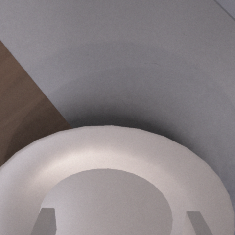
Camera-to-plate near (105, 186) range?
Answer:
The camera depth at the plate near (105, 186) is 22.7cm.
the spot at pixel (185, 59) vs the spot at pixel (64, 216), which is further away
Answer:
Looking at the spot at pixel (185, 59) and the spot at pixel (64, 216), the one further back is the spot at pixel (64, 216).
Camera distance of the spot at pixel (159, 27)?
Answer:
Looking through the camera, the spot at pixel (159, 27) is about 17.8cm away.
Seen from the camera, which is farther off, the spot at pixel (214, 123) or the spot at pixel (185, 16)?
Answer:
For the spot at pixel (214, 123) versus the spot at pixel (185, 16), the deeper object is the spot at pixel (214, 123).
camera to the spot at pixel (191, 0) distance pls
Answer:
The spot at pixel (191, 0) sits 17.3cm from the camera.
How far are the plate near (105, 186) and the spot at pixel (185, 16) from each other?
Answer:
A straight line from the plate near (105, 186) to the spot at pixel (185, 16) would be 17.3cm long.
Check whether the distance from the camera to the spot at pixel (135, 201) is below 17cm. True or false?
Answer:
false
